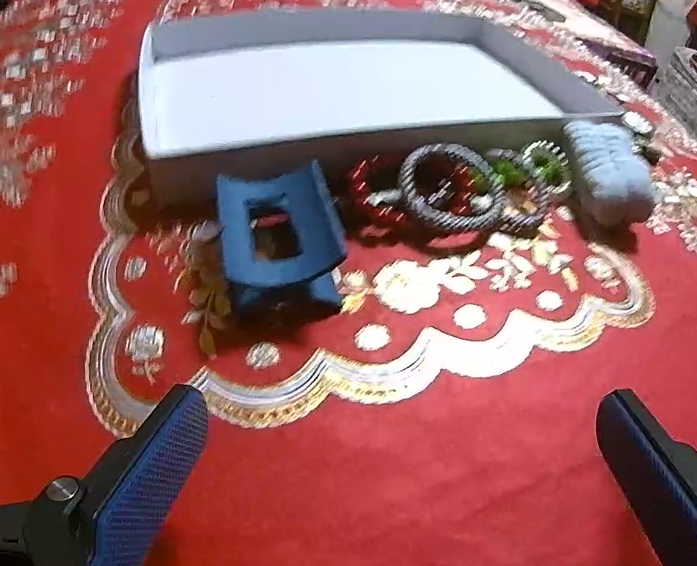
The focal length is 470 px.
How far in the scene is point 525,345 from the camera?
7.70 inches

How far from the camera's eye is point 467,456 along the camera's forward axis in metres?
0.16

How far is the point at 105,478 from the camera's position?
7.7 centimetres

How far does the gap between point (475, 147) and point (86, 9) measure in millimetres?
531

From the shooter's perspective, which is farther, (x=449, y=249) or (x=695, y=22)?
(x=695, y=22)

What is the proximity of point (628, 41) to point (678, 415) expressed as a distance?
2503mm

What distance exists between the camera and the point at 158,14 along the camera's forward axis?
17.29 inches

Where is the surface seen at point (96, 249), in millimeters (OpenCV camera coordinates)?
(-125, -16, 207)

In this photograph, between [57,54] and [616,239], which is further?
[57,54]

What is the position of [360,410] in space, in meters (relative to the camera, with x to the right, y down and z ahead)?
(0.004, 0.047, 0.170)

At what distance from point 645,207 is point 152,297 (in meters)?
0.27

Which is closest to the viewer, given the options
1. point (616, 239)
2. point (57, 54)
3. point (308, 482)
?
point (308, 482)

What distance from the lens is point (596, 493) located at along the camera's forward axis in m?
0.15

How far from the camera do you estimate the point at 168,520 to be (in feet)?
0.44

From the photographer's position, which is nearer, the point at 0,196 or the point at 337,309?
the point at 337,309

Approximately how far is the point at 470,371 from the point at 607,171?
0.16 meters

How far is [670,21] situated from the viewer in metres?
2.44

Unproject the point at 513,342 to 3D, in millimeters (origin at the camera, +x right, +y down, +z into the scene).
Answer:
(72, 27, 196)

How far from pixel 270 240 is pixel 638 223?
21.7 centimetres

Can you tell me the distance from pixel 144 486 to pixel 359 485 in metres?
0.09

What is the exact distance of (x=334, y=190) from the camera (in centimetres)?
24.8

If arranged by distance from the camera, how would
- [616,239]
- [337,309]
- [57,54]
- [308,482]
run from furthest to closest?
[57,54], [616,239], [337,309], [308,482]

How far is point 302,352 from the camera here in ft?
0.60
